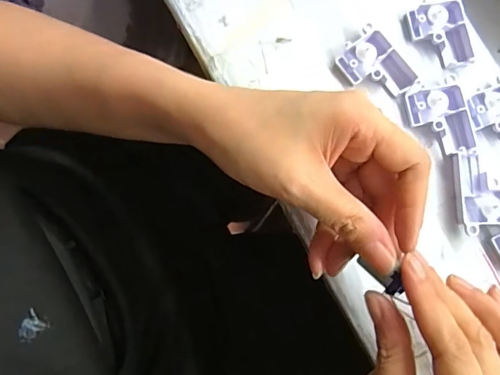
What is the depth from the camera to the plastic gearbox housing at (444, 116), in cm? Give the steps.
Edge pixels: (430, 85), (449, 157)
Physical size across the line of sight ≈ 4.8 cm
Size in the image = √((449 - 430)² + (157 - 85)²) = 74 px
Focal length ≈ 440 px
Distance = focal length × physical size / size in the image = 440 × 4.8 / 74 = 28.5 cm
